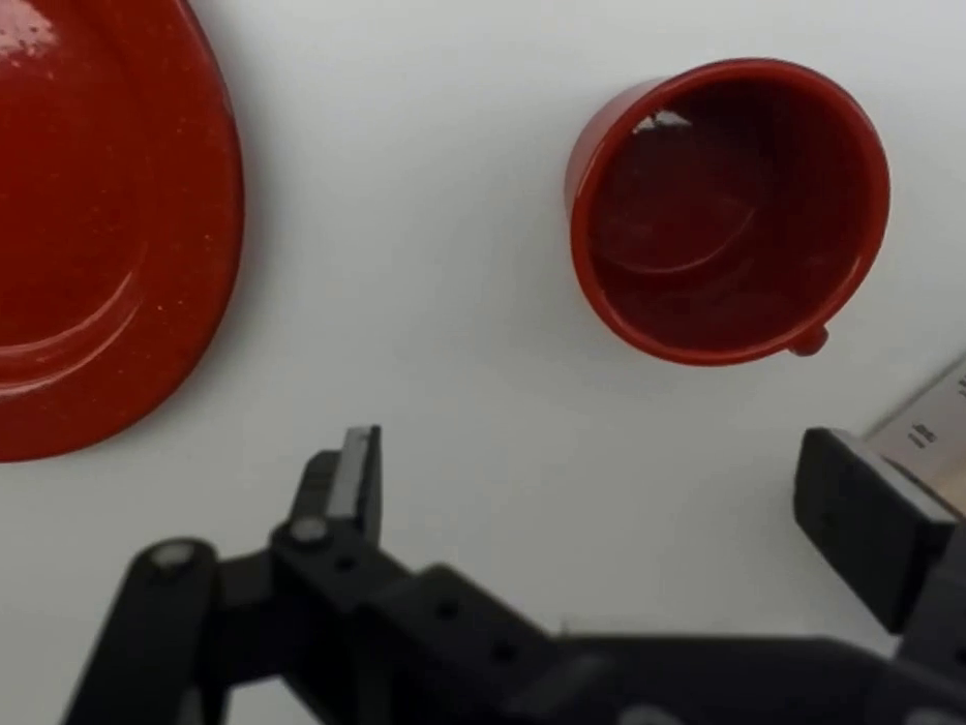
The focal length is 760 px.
Question: Reading the photo right to left like a line of Arabic text, do you come to the cup after or before the photo's centre?
A: after B: before
Answer: B: before

Question: Does the cup fall inside the right half of the frame?
A: no B: yes
Answer: B: yes

